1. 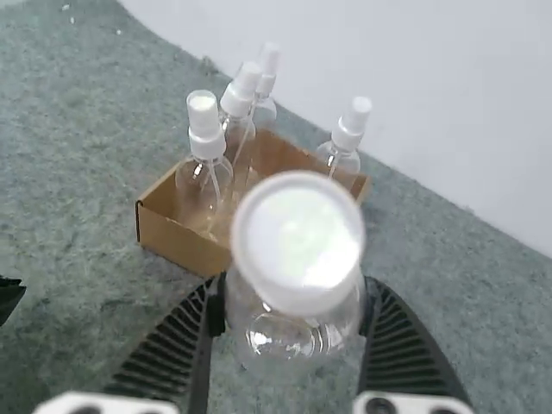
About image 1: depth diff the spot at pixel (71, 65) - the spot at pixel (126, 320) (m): 0.21
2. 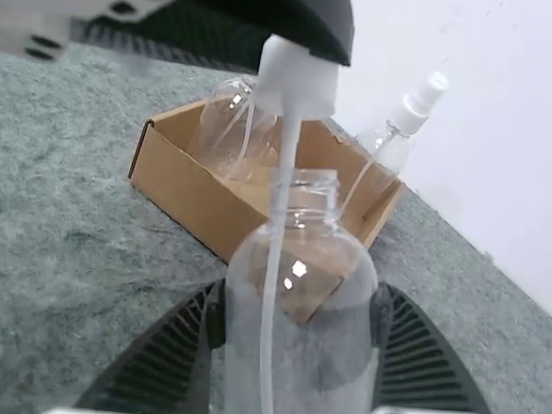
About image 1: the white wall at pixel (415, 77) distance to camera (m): 0.41
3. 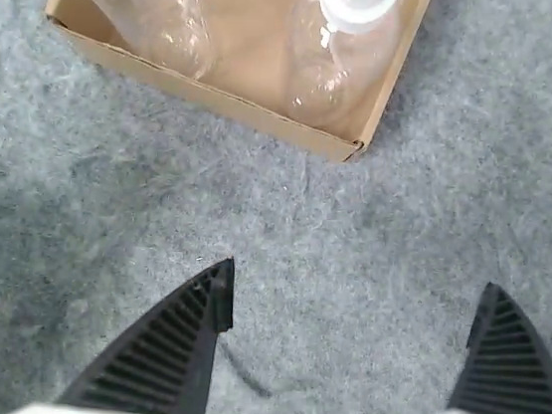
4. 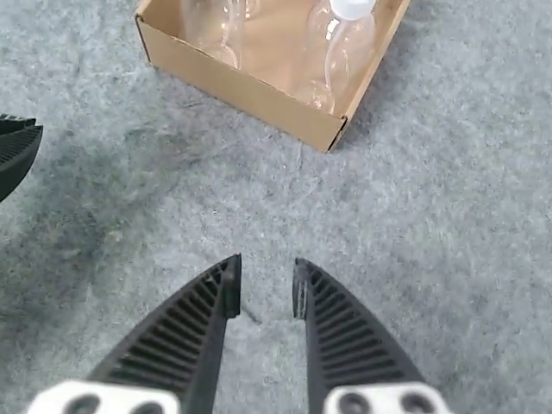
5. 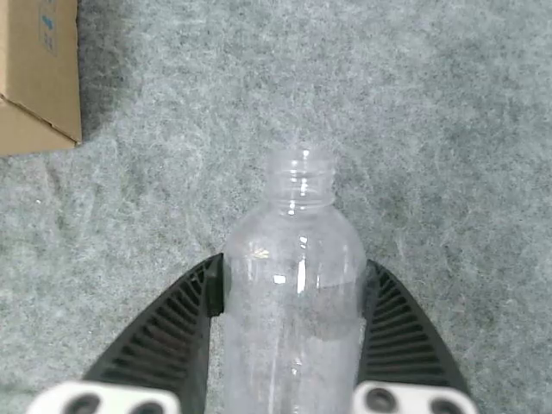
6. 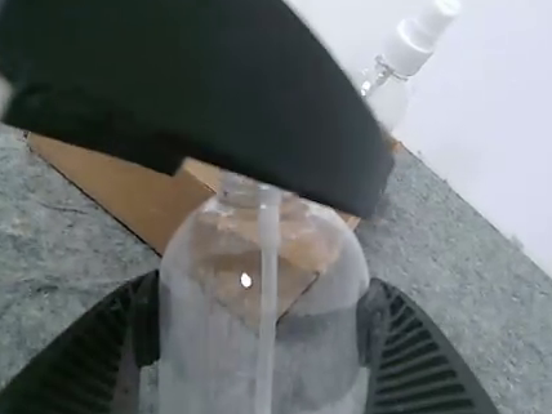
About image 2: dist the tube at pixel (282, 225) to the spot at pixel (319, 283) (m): 0.02
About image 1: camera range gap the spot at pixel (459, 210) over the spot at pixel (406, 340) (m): 0.35
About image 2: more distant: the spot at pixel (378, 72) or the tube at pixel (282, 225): spot at pixel (378, 72)
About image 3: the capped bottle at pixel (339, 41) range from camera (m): 0.15
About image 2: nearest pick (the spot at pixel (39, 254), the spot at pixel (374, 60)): spot at pixel (39, 254)
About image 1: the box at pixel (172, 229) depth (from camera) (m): 0.28
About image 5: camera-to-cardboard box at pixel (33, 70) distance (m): 0.15
